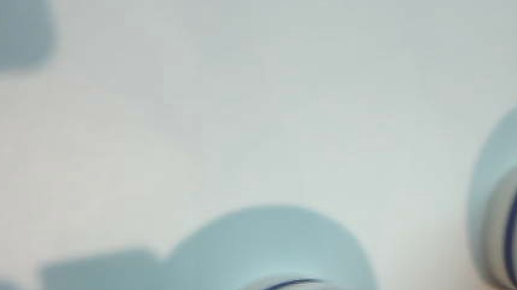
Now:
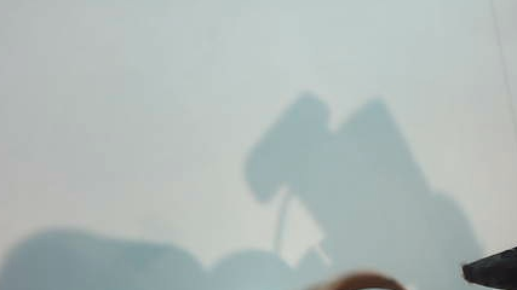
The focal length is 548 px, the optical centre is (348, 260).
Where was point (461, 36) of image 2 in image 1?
out of view
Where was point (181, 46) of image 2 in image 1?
out of view
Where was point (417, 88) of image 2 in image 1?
out of view
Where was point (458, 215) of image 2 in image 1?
out of view
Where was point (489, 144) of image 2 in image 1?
out of view
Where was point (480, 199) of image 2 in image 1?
out of view
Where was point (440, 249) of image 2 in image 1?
out of view
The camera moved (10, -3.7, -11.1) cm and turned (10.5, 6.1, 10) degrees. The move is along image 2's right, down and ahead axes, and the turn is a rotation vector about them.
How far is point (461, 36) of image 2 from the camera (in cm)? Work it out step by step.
Same point in image 1: out of view, so can't triangulate
Depth by eye: about 47.2 cm
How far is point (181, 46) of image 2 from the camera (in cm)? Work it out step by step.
Same point in image 1: out of view, so can't triangulate
Depth by eye: about 30.9 cm
